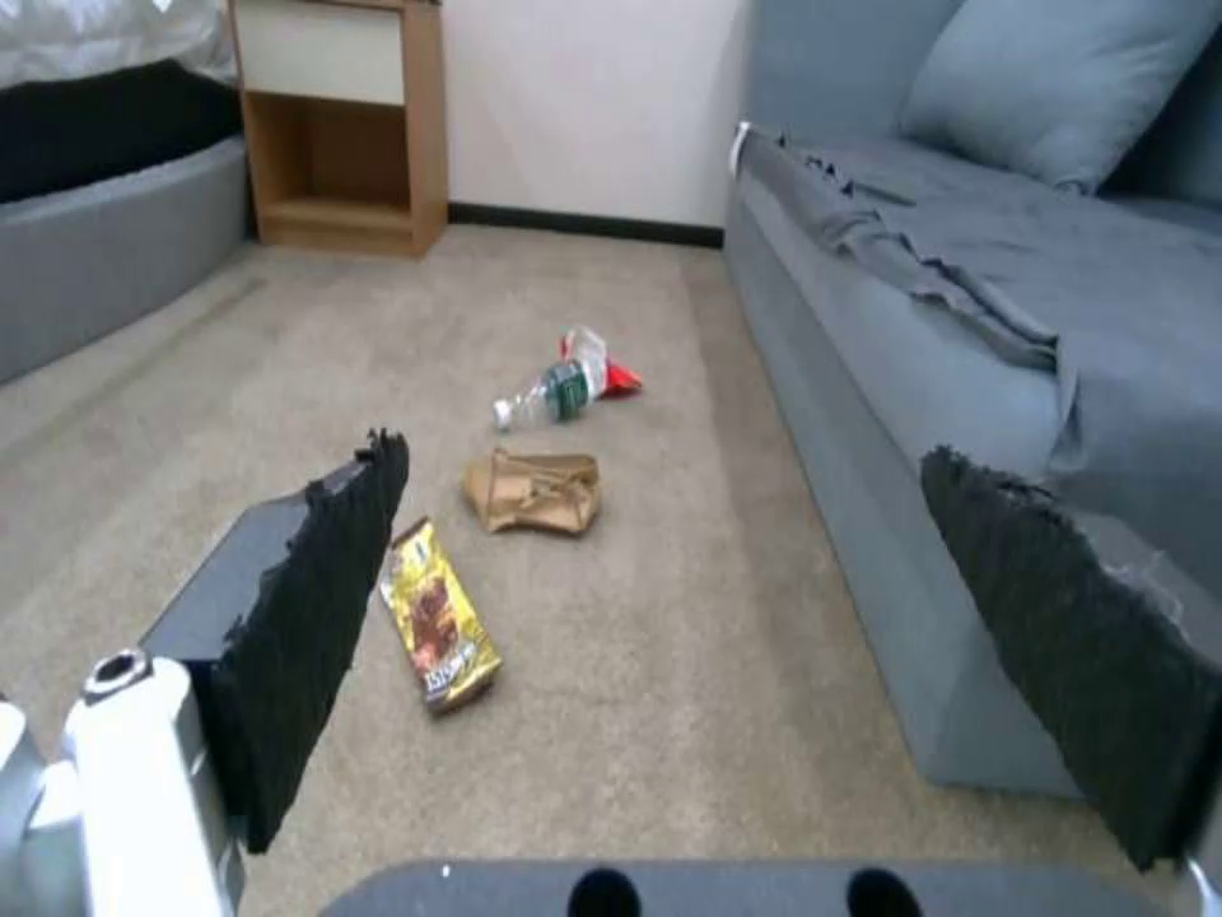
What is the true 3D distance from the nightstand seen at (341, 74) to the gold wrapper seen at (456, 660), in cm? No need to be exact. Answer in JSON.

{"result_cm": 122}

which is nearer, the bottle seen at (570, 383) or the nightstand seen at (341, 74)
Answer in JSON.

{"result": "bottle"}

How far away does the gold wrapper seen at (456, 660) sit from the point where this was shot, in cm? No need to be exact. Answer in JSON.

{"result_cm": 61}

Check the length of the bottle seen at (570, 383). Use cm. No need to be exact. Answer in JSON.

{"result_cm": 20}

